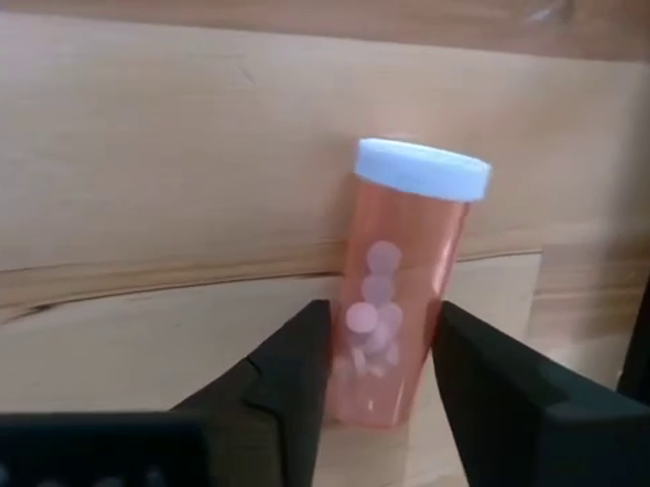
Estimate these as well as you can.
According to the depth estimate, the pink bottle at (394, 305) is nine centimetres from the camera.
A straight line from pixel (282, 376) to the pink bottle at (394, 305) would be three centimetres long.
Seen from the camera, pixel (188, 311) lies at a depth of nine centimetres.
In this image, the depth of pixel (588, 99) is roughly eleven centimetres.
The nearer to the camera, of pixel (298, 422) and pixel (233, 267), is pixel (298, 422).
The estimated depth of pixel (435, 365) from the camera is ten centimetres.
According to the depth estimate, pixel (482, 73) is nine centimetres from the camera.
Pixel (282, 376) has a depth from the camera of seven centimetres.
